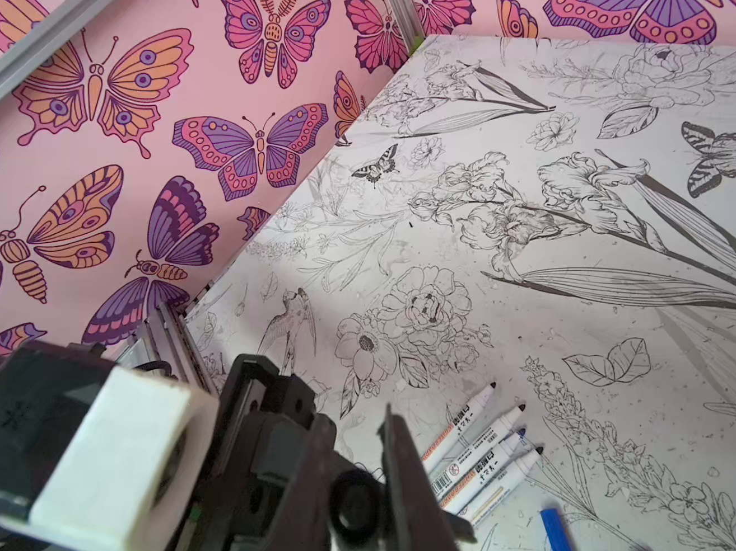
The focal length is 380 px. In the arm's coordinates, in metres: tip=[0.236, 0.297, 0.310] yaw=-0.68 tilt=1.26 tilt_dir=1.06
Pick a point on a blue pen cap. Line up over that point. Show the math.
Blue pen cap: pixel (550, 516)
Spot straight below the gripper: (538, 546)
Error right in the image: about 0.016 m
Error up in the image: about 0.015 m
Image right, in the arm's axes = (cos(yaw), sin(yaw)) = (cos(-0.68), sin(-0.68)) = (0.778, -0.629)
Image up, in the arm's axes = (-sin(yaw), cos(yaw)) = (0.629, 0.778)
Move = error right * image right + error up * image up = 0.016 * (0.778, -0.629) + 0.015 * (0.629, 0.778) = (0.022, 0.002) m
Target = tip + move = (0.236, 0.297) + (0.022, 0.002) = (0.258, 0.299) m
Length of the move = sqrt(0.022^2 + 0.002^2) = 0.022 m
Already lined up (within 0.02 m)? 0.022 >= 0.02, so no
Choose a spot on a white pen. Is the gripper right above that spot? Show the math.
White pen: pixel (483, 396)
Spot straight below the gripper: (538, 546)
Error right in the image: about -0.013 m
Error up in the image: about 0.102 m
Image right, in the arm's axes = (cos(yaw), sin(yaw)) = (cos(-0.68), sin(-0.68)) = (0.778, -0.629)
Image up, in the arm's axes = (-sin(yaw), cos(yaw)) = (0.629, 0.778)
Move = error right * image right + error up * image up = -0.013 * (0.778, -0.629) + 0.102 * (0.629, 0.778) = (0.054, 0.088) m
Target = tip + move = (0.236, 0.297) + (0.054, 0.088) = (0.290, 0.385) m
Length of the move = sqrt(0.054^2 + 0.088^2) = 0.103 m
Lined up (within 0.02 m)? 0.103 >= 0.02, so no
